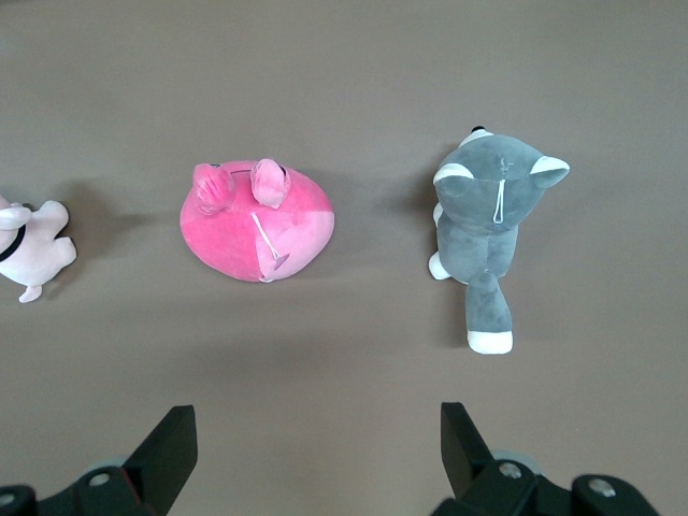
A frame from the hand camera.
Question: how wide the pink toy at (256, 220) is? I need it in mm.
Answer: about 174mm

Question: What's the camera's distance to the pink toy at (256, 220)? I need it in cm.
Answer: about 45.5cm

